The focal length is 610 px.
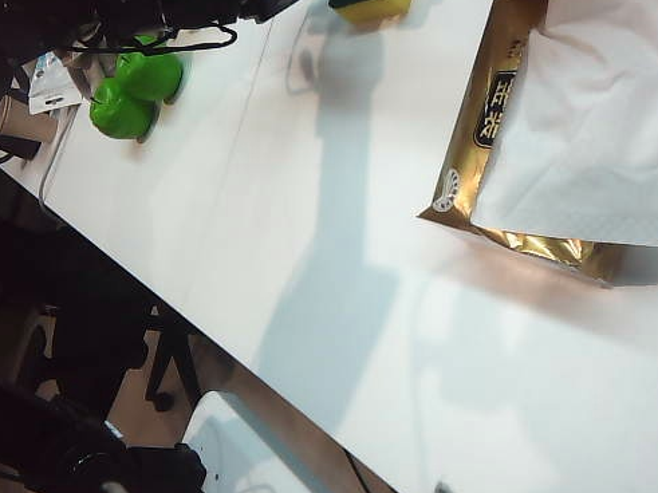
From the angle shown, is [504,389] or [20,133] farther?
[20,133]

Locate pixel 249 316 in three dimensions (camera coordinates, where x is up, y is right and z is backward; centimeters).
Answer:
(-6.6, -7.4, -56.8)

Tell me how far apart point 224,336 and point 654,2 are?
0.46 metres

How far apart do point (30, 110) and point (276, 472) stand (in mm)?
1070

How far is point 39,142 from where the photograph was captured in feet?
4.50

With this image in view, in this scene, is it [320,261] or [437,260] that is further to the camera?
[320,261]

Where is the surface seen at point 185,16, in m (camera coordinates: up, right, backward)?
(0.175, -0.109, -0.472)

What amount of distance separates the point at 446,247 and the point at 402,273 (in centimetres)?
4.2

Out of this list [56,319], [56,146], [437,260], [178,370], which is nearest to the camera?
[437,260]

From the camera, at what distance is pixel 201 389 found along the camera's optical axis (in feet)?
6.89

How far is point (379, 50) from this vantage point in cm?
50.6

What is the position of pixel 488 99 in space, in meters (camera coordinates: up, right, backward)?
(0.077, 0.083, -0.319)

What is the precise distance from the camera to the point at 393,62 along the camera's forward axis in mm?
488

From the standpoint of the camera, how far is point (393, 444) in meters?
0.40

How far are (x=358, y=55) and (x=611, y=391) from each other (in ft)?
1.14

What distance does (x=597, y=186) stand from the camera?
0.897 feet

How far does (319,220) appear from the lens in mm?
517

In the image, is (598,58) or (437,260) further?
(437,260)

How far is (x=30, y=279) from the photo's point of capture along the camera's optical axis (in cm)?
171.1

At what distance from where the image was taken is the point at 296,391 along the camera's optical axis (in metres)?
0.49

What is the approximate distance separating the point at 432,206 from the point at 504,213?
4.9 cm

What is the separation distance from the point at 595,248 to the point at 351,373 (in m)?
0.21

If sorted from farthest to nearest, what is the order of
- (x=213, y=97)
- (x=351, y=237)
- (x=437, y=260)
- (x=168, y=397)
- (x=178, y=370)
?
1. (x=168, y=397)
2. (x=178, y=370)
3. (x=213, y=97)
4. (x=351, y=237)
5. (x=437, y=260)
